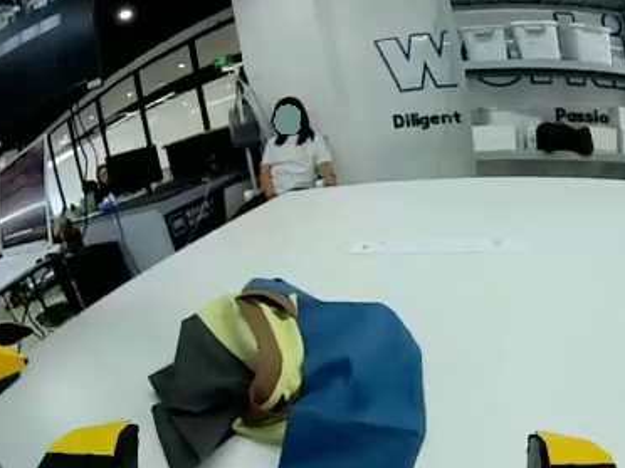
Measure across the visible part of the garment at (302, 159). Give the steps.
Real span ≈ 41.0 cm
Opposite edges: (270, 167), (329, 154)
Span in the image = sqrt((329 - 270)^2 + (167 - 154)^2) = 60 px
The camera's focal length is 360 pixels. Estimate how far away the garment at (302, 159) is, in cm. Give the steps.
Distance from the camera = focal length * real span / span in the image = 360 * 41.0 / 60 = 246.0 cm
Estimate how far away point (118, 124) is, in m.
4.014
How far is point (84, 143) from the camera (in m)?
4.411
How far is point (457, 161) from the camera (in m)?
2.428
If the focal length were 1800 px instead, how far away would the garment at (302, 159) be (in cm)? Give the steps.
Distance from the camera = focal length * real span / span in the image = 1800 * 41.0 / 60 = 1230.0 cm
